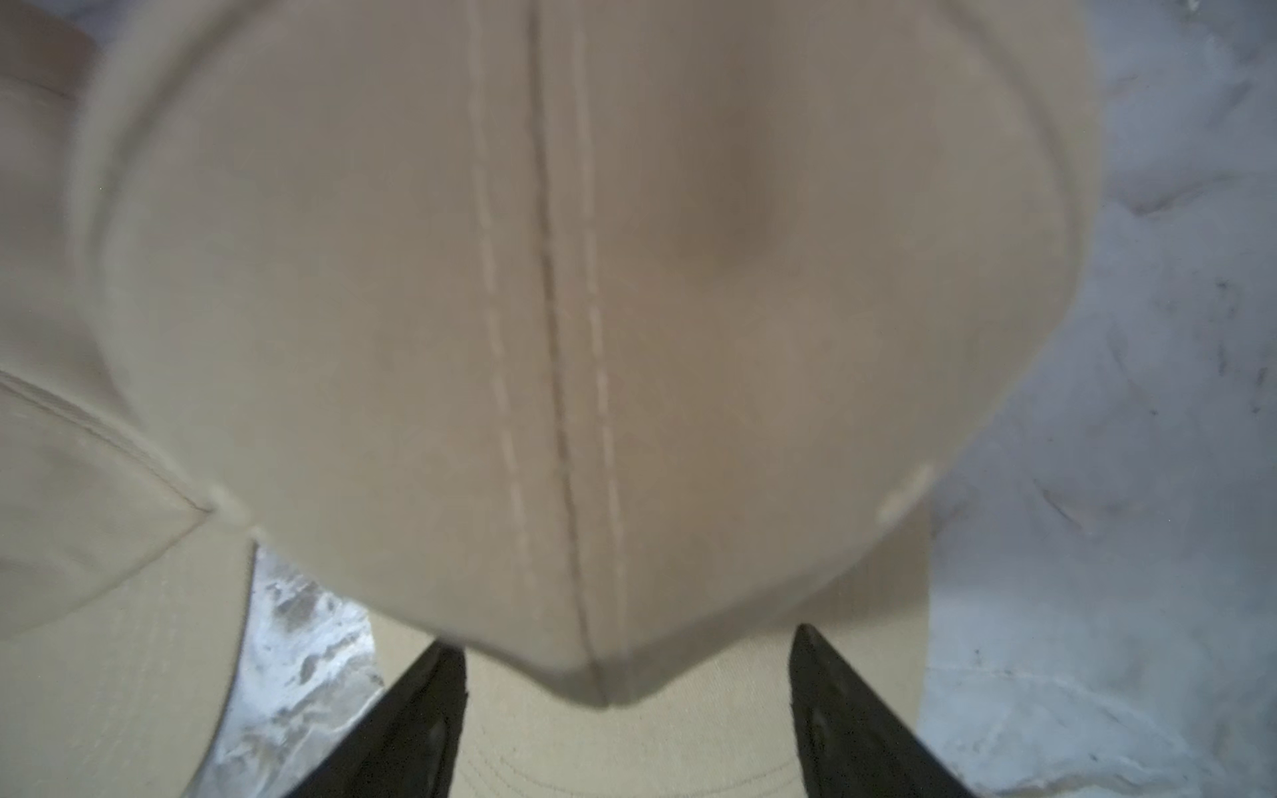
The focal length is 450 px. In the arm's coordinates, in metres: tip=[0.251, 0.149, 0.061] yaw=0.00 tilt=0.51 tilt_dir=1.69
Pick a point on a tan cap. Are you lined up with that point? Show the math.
Tan cap: at (126, 569)
Spot straight below the gripper: (641, 572)
Offset right in the picture ≈ -0.174 m
Offset up in the picture ≈ -0.003 m
Picture right, in the arm's axes = (cos(yaw), sin(yaw)) = (cos(0.00), sin(0.00)) = (1.000, 0.000)
Picture up, in the arm's axes = (-sin(yaw), cos(yaw)) = (0.000, 1.000)
Move = offset right × picture right + offset up × picture up = -0.174 × (1.000, 0.000) + (-0.003) × (0.000, 1.000) = (-0.174, -0.003) m
Target = tip + move = (0.251, 0.149) + (-0.174, -0.003) = (0.077, 0.146) m
Length of the move = √((-0.174)² + (-0.003)²) = 0.174 m
Lined up (within 0.02 m)? 0.174 ≥ 0.02, so no
